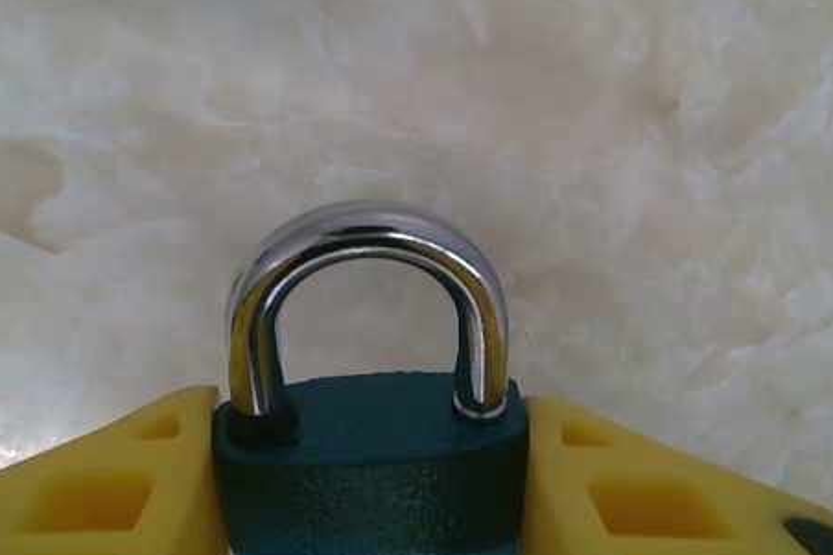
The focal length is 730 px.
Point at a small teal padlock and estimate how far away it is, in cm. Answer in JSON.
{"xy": [371, 491], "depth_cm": 8.2}
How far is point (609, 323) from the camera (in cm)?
26.7
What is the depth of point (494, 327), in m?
0.082
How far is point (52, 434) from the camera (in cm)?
19.1
